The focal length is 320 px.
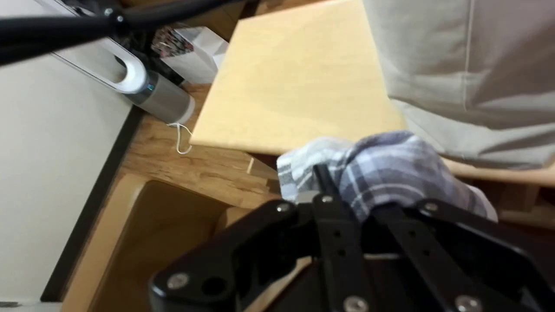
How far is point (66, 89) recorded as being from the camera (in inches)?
78.76

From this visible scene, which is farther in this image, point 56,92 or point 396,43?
point 56,92

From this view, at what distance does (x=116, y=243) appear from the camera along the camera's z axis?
27.63 inches

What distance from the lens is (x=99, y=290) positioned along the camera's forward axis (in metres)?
0.680

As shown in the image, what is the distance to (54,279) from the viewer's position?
2.092 m

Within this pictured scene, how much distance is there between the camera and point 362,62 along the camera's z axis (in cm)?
81.8

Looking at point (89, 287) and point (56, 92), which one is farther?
point (56, 92)

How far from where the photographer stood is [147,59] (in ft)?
6.679

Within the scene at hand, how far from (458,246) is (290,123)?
0.777 meters

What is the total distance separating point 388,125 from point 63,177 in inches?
83.99

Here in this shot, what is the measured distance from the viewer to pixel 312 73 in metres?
0.905

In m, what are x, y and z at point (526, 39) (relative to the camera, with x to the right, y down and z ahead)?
(0.309, -0.148, 0.400)

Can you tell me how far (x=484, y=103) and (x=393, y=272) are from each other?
0.491 metres

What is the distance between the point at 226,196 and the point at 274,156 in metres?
0.814

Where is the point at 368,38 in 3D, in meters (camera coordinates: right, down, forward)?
(0.231, -0.310, 0.834)

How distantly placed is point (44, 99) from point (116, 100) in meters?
0.455

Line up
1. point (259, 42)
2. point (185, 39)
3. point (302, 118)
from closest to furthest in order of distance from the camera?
1. point (302, 118)
2. point (259, 42)
3. point (185, 39)

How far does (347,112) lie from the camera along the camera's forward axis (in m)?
0.783

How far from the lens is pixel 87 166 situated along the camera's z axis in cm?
218.3

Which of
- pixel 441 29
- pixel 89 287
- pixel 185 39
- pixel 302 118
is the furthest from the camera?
pixel 185 39

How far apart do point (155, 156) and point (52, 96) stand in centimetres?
69.2

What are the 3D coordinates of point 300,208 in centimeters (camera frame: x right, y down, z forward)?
(0.8, 2.0, 12.5)
